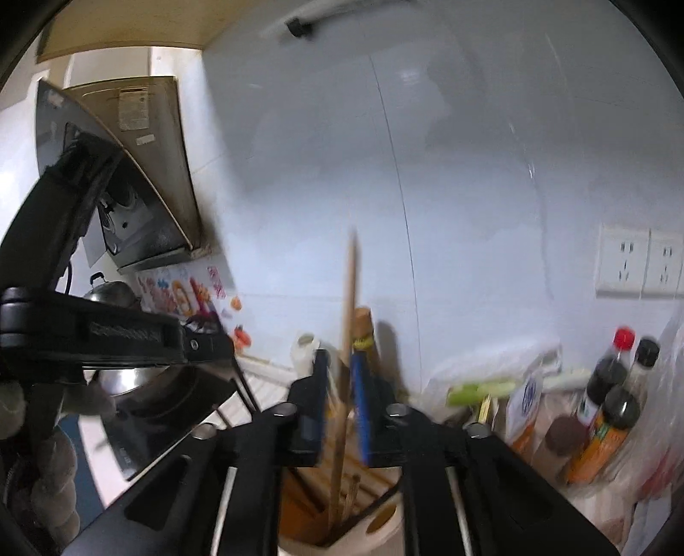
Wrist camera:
the spot at pixel [372, 96] camera depth	27 centimetres
viewer distance to the spot at pixel [408, 435]	6 centimetres
depth difference (the spot at pixel [159, 295] farther than the spot at pixel [539, 182])	66 centimetres
the spot at pixel [475, 359] distance from lens	35 centimetres
3D dist the spot at pixel [159, 295] to the spot at pixel [475, 359]	107 centimetres
